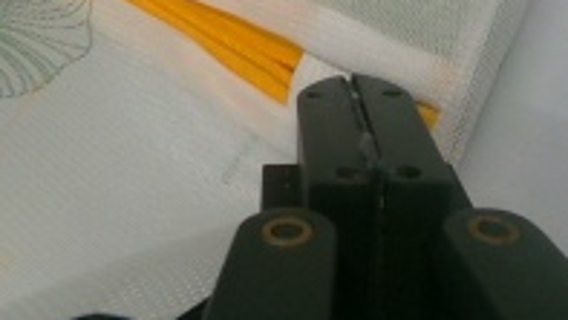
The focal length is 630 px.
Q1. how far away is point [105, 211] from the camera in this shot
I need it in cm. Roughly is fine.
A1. 11 centimeters

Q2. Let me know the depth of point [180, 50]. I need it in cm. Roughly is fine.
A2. 12 centimeters

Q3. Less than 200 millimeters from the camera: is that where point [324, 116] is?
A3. Yes

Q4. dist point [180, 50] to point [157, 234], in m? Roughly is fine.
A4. 0.03 meters

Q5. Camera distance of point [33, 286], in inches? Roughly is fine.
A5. 5 inches

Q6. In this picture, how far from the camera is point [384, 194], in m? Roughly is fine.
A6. 0.07 meters

